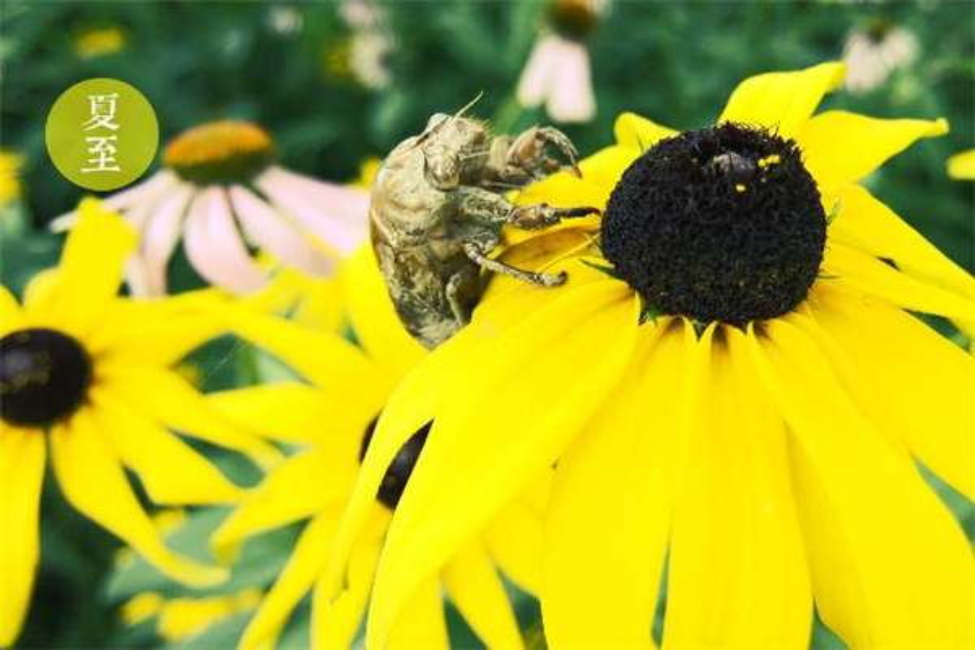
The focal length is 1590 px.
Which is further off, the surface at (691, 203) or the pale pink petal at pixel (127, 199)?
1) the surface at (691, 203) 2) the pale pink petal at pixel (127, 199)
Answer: 2)
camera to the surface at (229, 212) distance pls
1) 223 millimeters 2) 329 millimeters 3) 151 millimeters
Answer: 2)
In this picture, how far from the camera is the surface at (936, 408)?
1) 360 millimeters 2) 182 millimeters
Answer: 2)
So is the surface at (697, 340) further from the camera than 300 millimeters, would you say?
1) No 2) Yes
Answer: 1)
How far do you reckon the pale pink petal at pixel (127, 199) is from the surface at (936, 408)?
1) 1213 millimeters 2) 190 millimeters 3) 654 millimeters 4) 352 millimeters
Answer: 2)
